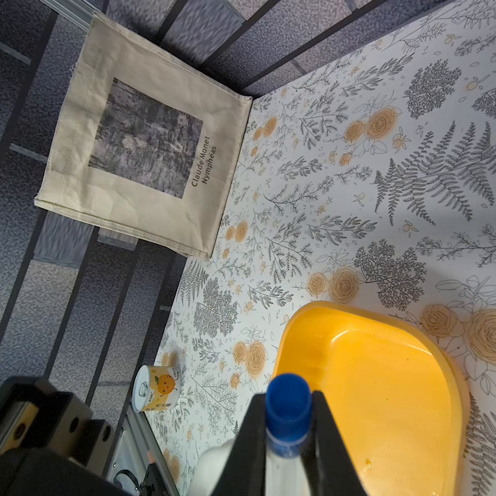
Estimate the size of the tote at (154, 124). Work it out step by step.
Real span ~ 35.0 cm
Edges: (119, 232), (176, 58)
Span in pixels = sqrt((176 - 119)**2 + (232 - 58)**2) = 183 px
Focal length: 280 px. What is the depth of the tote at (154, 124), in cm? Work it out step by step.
Distance = focal length * real span / span in pixels = 280 * 35.0 / 183 = 53.6 cm
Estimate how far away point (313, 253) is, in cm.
37.2
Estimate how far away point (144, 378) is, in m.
0.515
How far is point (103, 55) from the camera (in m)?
0.498
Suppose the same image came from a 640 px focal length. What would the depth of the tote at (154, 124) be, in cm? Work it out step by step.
Distance = focal length * real span / span in pixels = 640 * 35.0 / 183 = 122.4 cm
